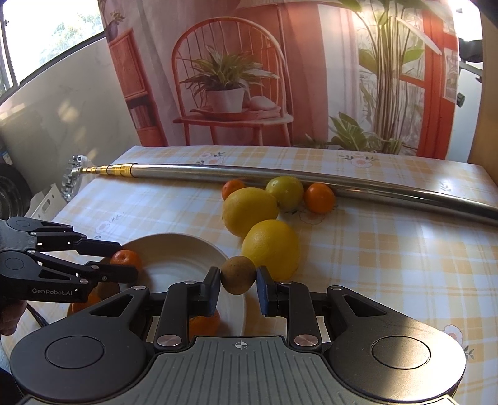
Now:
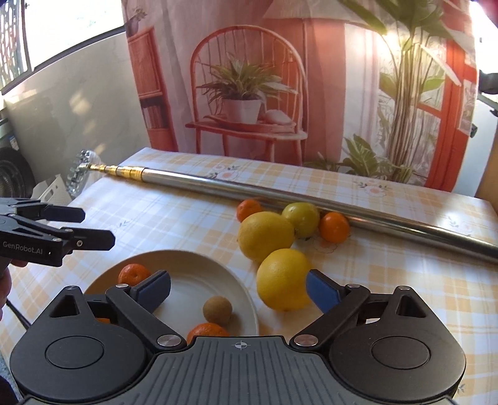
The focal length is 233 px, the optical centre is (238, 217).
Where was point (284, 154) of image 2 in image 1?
[272, 139]
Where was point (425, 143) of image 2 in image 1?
[412, 114]
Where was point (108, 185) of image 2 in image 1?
[100, 185]
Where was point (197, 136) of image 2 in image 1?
[185, 130]
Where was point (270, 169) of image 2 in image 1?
[255, 151]
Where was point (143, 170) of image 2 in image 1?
[132, 165]
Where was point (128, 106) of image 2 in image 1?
[116, 109]
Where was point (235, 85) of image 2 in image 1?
[217, 76]
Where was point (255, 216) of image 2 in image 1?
[237, 193]
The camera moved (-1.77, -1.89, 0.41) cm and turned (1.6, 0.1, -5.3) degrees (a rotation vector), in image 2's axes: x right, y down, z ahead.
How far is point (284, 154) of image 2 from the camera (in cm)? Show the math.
In image 1: (272, 139)
Lens distortion: small
Corrected for the turn = (272, 139) rotated by (-1.6, -0.1, 5.3) degrees = (278, 150)
Parallax in x = 278 - 284 = -6 px, too small to triangulate
Depth ~ 73.5 cm
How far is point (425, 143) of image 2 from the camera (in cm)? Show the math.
In image 1: (412, 114)
Lens distortion: too large to triangulate
Depth ~ 44.9 cm
